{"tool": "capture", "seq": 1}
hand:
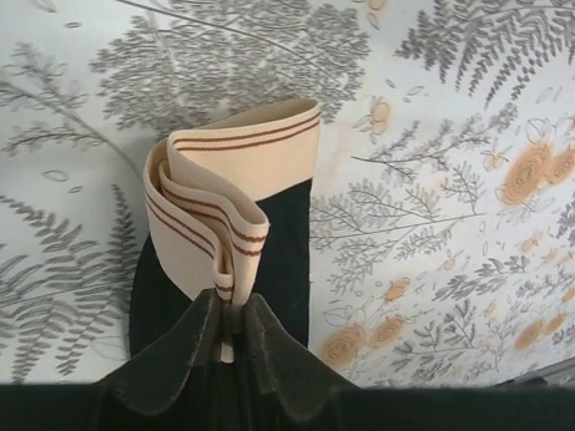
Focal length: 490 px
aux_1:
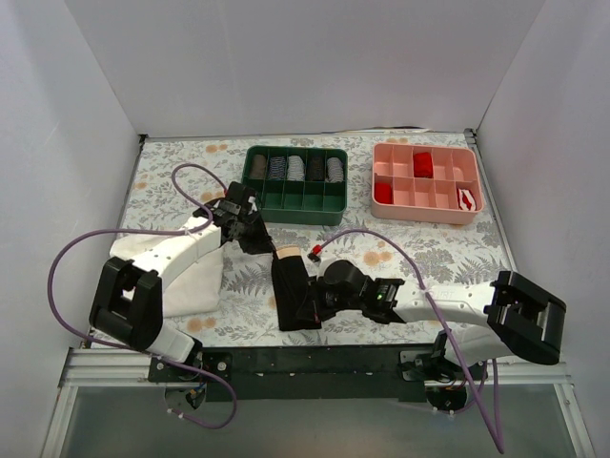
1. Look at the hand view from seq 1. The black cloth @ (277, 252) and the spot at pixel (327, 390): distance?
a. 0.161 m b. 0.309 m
a
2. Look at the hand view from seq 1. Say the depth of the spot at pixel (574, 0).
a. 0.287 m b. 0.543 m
a
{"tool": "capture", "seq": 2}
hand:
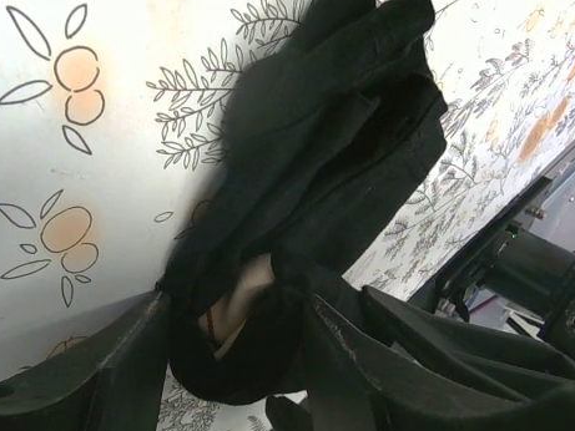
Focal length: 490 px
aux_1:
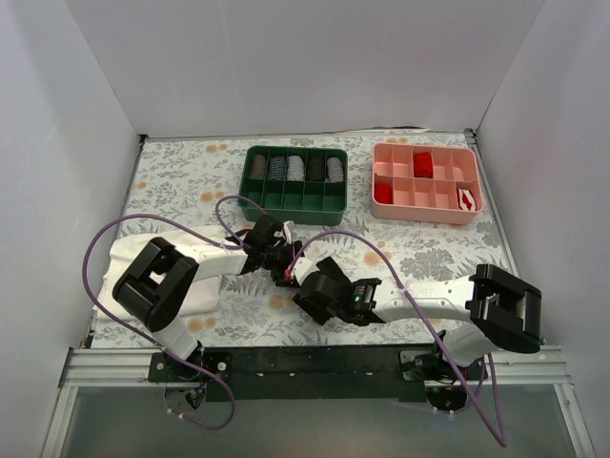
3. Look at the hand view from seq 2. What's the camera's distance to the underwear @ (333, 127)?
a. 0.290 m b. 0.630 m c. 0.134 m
c
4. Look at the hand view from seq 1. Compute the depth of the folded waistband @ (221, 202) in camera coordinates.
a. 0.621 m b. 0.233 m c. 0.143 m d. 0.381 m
c
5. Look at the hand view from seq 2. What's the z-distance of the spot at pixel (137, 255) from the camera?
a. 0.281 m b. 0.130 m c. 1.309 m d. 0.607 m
b
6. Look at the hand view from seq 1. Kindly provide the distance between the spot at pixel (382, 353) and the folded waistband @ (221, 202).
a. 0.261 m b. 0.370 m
a
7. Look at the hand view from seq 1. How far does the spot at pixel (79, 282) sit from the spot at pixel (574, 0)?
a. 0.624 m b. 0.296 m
b
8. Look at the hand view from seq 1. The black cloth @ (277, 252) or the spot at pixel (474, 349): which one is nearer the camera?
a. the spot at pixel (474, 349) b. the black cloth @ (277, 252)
b
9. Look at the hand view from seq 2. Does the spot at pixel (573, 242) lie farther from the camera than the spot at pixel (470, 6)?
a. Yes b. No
a
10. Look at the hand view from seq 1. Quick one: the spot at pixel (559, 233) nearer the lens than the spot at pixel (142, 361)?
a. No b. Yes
a
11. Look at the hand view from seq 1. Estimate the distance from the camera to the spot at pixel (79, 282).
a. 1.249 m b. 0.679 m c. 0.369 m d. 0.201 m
d
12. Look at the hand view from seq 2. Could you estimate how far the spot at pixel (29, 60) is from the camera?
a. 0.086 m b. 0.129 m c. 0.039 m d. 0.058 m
a
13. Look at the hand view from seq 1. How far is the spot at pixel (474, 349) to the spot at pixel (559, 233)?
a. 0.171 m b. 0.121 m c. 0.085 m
b
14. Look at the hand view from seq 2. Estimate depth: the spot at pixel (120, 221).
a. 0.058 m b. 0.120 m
b
